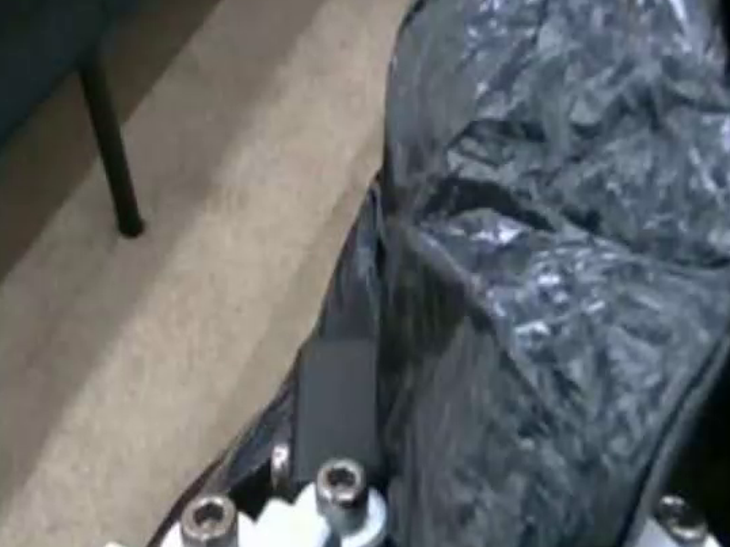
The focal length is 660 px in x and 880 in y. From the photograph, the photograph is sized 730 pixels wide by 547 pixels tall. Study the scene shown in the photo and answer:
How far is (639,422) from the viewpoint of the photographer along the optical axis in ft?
0.260

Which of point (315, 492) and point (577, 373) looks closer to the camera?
point (577, 373)

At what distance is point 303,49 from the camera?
94.0cm

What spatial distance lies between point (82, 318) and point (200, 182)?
18.9 centimetres

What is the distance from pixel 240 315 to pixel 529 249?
59.9 centimetres

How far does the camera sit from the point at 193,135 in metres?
0.829

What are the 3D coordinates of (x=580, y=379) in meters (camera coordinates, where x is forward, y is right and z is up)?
(0.082, 0.026, -0.010)

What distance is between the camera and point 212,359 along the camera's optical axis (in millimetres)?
639

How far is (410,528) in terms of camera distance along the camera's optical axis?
0.095 meters

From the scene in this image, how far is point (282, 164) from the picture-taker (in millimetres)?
802

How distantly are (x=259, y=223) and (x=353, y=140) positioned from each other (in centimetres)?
15.7

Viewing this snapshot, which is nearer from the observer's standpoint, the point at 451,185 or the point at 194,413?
the point at 451,185

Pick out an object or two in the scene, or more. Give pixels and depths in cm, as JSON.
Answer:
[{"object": "crinkly black bag", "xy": [552, 244], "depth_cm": 9.1}]

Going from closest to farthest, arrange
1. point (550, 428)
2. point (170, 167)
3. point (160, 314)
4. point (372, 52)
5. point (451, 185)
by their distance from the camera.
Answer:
point (550, 428) < point (451, 185) < point (160, 314) < point (170, 167) < point (372, 52)

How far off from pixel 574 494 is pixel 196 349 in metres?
0.599

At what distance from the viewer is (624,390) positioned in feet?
0.265

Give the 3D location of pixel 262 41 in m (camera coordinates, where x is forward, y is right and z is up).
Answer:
(0.947, -0.147, 0.246)

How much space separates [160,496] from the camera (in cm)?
55.8
